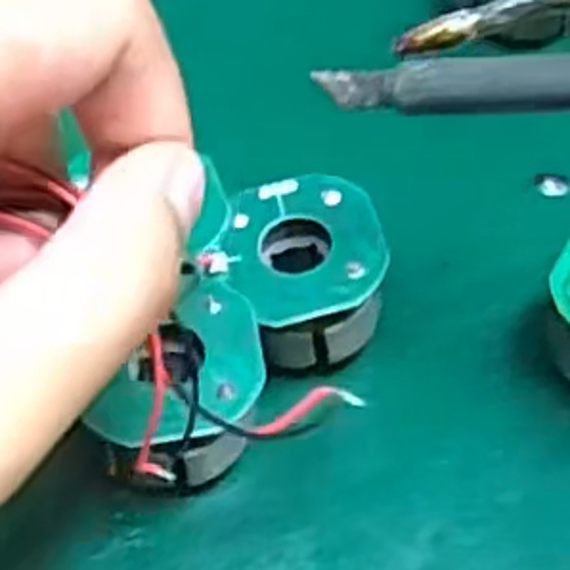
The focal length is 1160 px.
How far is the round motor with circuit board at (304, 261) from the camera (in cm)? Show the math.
Opposite edges: (304, 175), (304, 372)
True size: about 3.5 cm
Apparent size = 372 - 175 = 197 px
Depth = focal length * true size / apparent size = 1160 * 3.5 / 197 = 20.6 cm
